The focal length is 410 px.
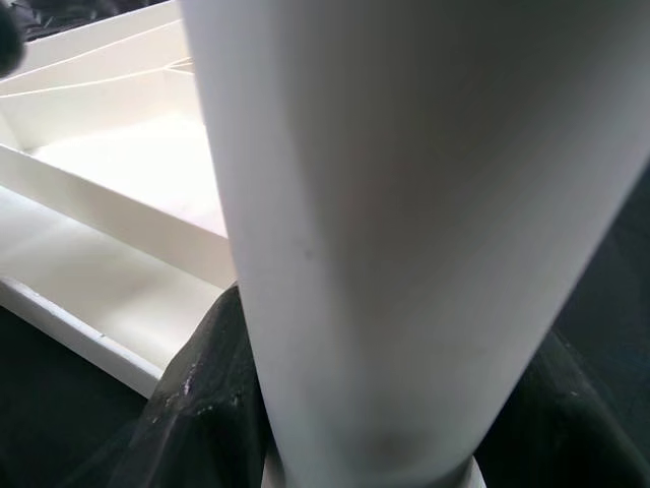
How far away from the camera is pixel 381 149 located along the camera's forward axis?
0.05 m

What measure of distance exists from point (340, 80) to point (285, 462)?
5.7cm

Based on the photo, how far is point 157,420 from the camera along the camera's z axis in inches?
2.20

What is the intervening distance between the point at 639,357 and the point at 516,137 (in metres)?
0.13

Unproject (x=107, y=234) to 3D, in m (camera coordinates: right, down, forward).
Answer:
(-0.110, -0.003, 0.205)

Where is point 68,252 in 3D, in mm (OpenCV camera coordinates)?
(-124, 6, 196)

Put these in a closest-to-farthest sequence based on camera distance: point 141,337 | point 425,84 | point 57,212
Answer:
point 425,84
point 141,337
point 57,212

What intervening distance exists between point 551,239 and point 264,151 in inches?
1.58

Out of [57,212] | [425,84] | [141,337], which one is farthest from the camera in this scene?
[57,212]

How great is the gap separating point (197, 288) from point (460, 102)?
155 mm

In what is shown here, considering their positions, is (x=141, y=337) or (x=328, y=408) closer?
(x=328, y=408)

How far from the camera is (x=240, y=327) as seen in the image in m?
0.07

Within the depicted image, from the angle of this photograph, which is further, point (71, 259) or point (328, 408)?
point (71, 259)

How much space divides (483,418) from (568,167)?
1.47 inches

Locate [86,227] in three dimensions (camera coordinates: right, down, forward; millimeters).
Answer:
(-124, -6, 211)

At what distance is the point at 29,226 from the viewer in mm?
213

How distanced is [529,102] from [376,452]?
0.162ft

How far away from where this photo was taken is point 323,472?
0.203 ft

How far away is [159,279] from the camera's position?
0.18m

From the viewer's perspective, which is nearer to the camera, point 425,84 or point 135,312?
point 425,84

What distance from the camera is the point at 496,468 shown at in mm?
62

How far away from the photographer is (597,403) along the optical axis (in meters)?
0.06

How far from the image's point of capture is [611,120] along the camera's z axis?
0.05 m
